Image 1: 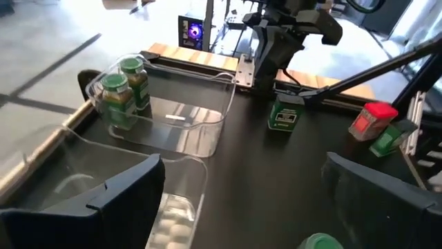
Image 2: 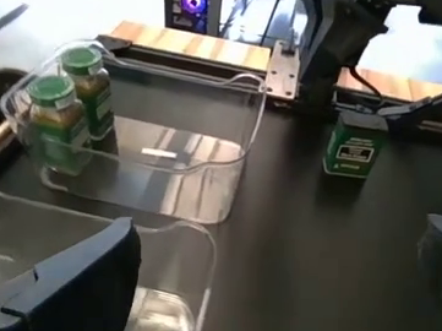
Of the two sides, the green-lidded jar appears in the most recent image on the left.
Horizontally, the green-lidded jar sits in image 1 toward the left.
